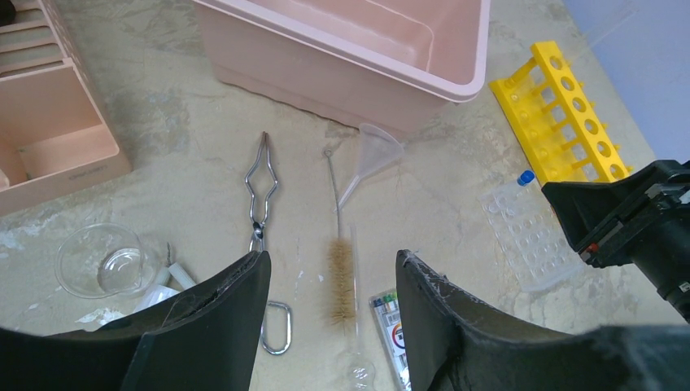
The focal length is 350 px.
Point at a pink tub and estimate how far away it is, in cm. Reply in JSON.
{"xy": [369, 61], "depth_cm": 29.8}
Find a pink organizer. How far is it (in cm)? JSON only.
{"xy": [61, 154], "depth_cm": 33.6}
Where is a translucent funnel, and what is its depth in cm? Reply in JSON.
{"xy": [382, 151], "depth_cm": 43.7}
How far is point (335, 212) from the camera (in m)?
0.398
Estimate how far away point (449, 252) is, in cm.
42.3
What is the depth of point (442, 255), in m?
0.419
